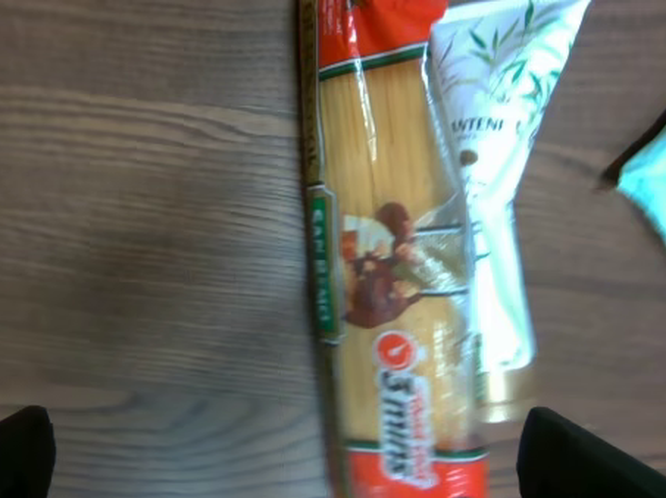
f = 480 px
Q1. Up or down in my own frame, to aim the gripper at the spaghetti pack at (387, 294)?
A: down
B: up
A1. A

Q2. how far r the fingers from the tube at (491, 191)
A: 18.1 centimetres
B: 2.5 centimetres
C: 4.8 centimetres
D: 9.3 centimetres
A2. A

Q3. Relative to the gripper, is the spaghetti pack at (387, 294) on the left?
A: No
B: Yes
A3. A

